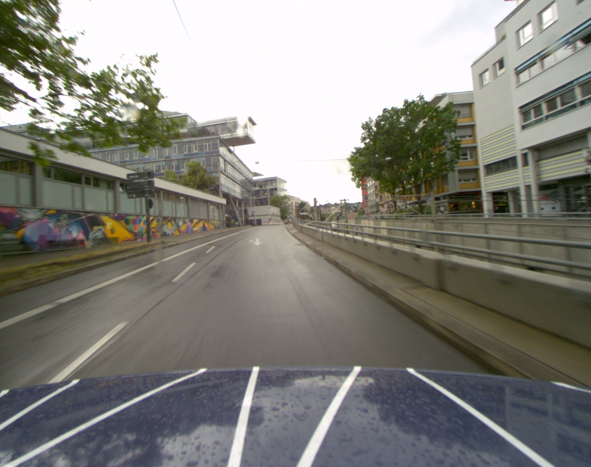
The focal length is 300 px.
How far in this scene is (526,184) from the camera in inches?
1177

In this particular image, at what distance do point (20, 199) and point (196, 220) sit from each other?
2112cm

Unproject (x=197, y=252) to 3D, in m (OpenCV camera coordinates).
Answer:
(-4.96, 0.92, 14.37)

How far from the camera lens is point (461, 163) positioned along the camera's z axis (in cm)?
4853

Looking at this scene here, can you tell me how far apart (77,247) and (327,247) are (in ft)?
46.6

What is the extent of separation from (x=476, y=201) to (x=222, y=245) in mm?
53202

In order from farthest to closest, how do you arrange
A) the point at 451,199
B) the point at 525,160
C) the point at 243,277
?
the point at 451,199
the point at 525,160
the point at 243,277

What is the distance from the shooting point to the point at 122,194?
67.9ft

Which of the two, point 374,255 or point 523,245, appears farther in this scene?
point 523,245

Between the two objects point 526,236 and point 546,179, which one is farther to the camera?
point 546,179

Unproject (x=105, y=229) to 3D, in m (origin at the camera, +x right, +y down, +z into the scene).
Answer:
(-12.64, -0.26, 18.30)

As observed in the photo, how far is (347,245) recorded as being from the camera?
11.1 meters

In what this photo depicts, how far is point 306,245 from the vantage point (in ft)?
51.1

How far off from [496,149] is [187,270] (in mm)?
34606

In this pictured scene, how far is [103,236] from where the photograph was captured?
18109 mm

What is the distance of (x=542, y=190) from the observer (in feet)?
103

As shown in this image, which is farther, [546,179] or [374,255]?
[546,179]

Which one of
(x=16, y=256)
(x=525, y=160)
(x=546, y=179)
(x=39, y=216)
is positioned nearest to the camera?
(x=16, y=256)

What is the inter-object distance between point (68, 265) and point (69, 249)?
27.8ft

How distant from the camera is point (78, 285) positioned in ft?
24.7

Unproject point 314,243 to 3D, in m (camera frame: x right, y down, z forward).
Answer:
(0.83, 0.49, 16.25)

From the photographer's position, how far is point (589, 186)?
80.9 ft

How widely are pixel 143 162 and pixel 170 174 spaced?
49.4ft
